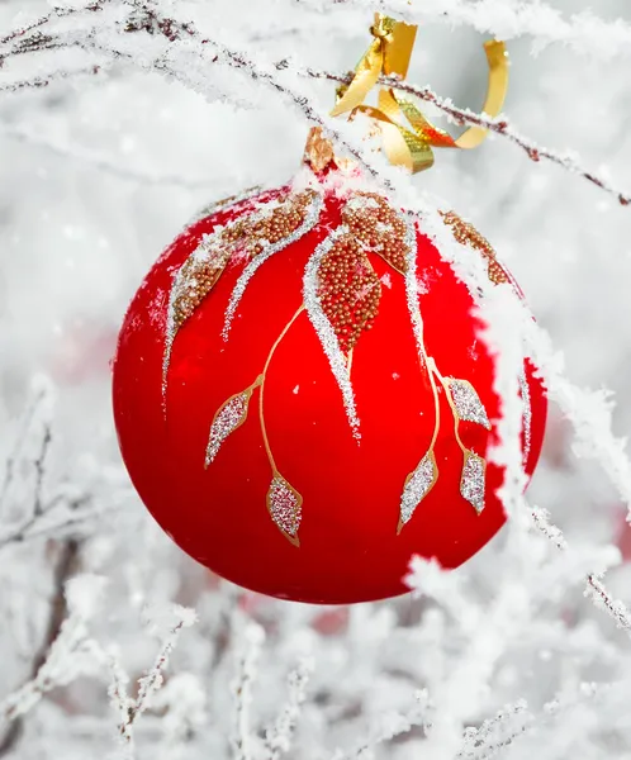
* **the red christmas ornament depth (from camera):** 8.5 inches
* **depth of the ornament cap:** 9.3 inches
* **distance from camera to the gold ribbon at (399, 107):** 9.3 inches
